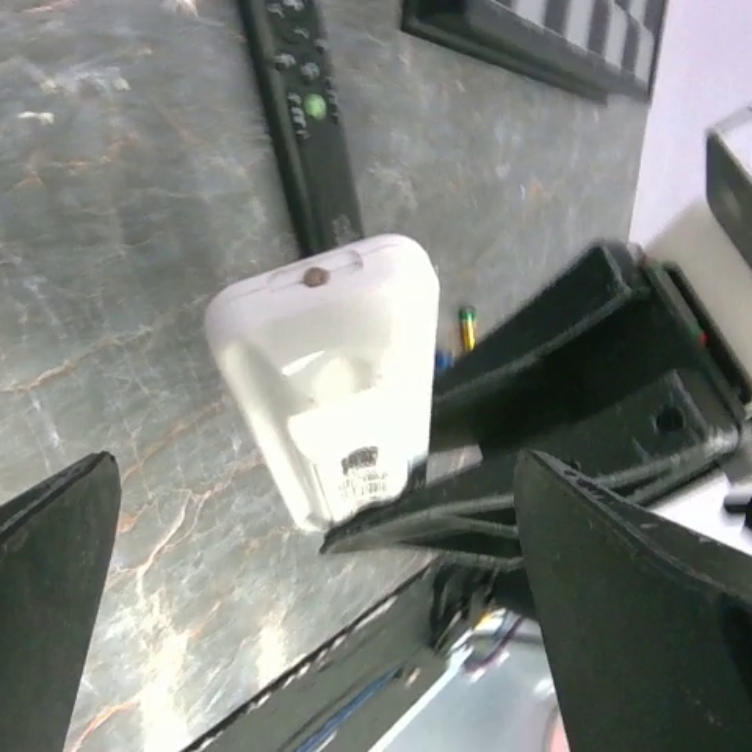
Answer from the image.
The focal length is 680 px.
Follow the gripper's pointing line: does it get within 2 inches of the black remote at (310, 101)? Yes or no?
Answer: yes
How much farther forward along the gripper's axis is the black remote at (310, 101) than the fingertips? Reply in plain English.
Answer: Measured along the approach axis, the fingertips are short of the black remote at (310, 101) by 187 millimeters.
